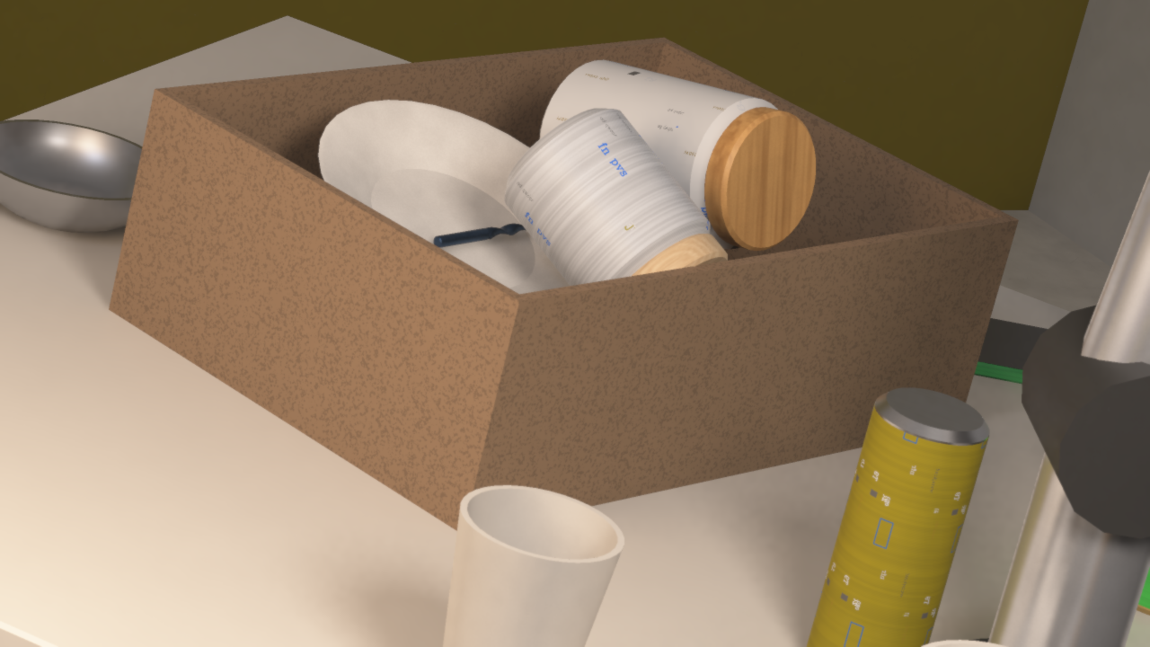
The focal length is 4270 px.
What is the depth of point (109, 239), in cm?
223.7
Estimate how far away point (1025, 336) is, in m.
2.401
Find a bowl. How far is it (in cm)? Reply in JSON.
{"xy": [66, 174], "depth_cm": 228.5}
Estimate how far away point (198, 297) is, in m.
2.102
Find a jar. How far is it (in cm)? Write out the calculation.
Position in the image: (707, 146)
Opposite edges: (574, 70), (805, 209)
Size in the image = √((805 - 574)² + (209 - 70)²) = 270 px
Actual size ≈ 14.2 cm
Distance from the camera = focal length · actual size / size in the image = 4270 · 14.2 / 270 = 224.6 cm
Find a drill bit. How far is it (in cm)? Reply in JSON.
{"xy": [475, 234], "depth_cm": 212.7}
